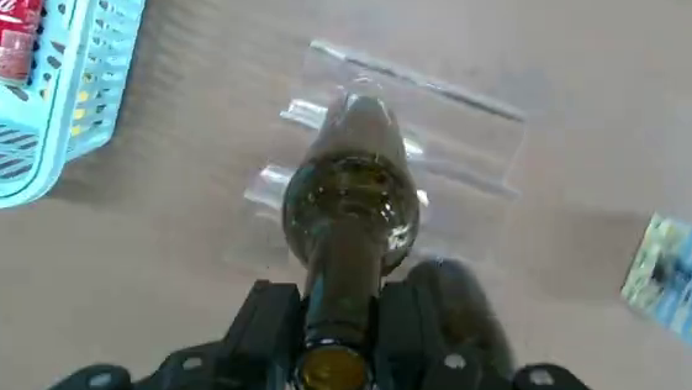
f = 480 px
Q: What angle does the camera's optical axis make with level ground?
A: Around 76 deg
